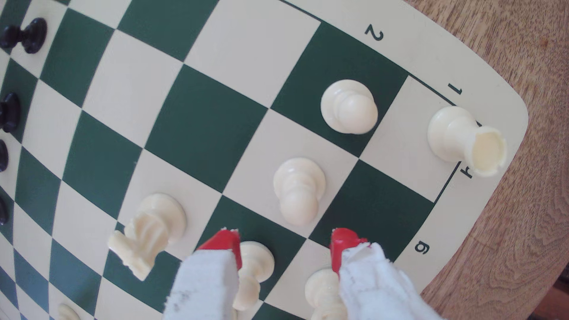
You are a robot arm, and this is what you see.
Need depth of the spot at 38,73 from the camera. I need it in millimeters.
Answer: 125 millimeters.
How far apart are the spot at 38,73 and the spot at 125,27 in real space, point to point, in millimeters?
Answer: 58 millimeters.
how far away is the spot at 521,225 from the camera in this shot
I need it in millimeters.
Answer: 140 millimeters.
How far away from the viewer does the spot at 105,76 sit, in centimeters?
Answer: 12.6 centimeters.
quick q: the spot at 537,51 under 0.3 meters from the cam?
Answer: Yep.
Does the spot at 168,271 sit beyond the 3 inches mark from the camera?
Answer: Yep.
